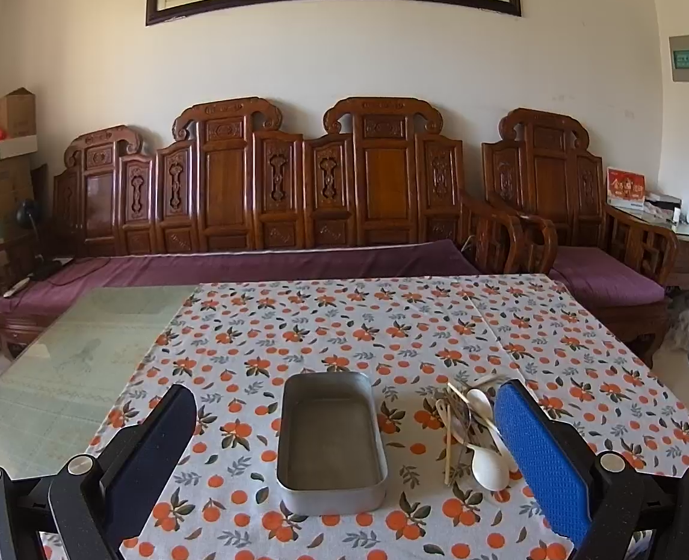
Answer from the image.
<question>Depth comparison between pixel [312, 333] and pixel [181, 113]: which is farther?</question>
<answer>Pixel [181, 113].</answer>
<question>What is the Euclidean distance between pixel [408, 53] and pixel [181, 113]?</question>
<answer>1.08m.</answer>
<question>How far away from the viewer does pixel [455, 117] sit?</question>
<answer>1.54m.</answer>
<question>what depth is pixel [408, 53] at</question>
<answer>1.43m.</answer>
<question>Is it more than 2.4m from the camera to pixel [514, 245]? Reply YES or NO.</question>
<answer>NO.</answer>
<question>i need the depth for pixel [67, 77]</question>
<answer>1.37m.</answer>
